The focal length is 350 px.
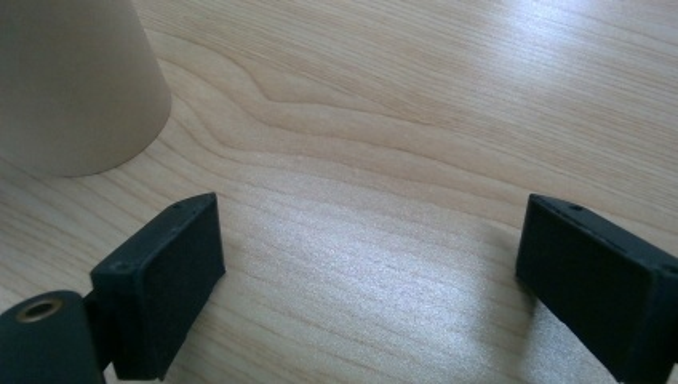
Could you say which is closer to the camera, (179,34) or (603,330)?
(603,330)

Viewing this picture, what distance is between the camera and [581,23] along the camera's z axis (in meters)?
0.151

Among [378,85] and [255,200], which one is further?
[378,85]

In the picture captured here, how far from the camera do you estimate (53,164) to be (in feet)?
0.358

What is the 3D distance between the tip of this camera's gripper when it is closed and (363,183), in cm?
1.2

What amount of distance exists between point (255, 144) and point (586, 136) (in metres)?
0.117

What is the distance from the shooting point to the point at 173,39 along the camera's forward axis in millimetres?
147

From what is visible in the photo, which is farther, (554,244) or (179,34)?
(179,34)

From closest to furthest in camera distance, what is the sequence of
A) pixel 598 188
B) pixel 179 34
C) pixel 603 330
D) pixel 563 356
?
pixel 603 330 → pixel 563 356 → pixel 598 188 → pixel 179 34

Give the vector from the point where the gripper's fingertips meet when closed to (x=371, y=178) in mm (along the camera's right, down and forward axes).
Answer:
(2, -13, 3)

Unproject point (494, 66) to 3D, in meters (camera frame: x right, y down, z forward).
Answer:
(0.063, -0.051, 0.139)

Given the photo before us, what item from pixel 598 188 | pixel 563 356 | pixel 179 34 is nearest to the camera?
pixel 563 356

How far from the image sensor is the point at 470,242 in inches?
4.12

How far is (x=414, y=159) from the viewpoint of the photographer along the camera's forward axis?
4.66 inches

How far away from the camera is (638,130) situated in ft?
0.406

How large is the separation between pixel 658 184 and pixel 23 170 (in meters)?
0.212

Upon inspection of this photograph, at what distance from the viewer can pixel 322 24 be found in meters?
0.151

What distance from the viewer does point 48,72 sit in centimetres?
8.5

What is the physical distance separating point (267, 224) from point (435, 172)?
0.189 ft

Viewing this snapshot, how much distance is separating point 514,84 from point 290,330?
0.121m

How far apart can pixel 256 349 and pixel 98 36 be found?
0.302 feet

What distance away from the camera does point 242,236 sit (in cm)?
10.6

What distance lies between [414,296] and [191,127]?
0.096 m

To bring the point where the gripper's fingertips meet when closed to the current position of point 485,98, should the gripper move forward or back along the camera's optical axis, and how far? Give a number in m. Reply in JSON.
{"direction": "forward", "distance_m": 0.018}

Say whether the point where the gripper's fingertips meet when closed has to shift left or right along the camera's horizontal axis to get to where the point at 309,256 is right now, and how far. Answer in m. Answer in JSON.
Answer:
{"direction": "left", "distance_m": 0.017}

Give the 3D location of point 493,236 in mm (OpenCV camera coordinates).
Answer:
(48, 13, 106)

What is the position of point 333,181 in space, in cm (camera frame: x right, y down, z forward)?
(-0.1, -0.4, 11.4)
